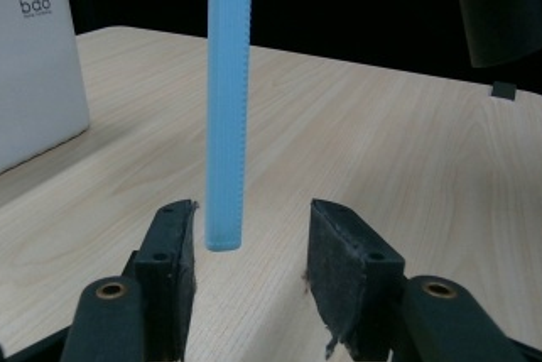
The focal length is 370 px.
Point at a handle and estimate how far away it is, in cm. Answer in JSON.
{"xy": [227, 127], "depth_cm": 10.5}
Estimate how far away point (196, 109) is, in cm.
33.1
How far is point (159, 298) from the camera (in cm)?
7.3
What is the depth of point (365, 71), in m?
0.41
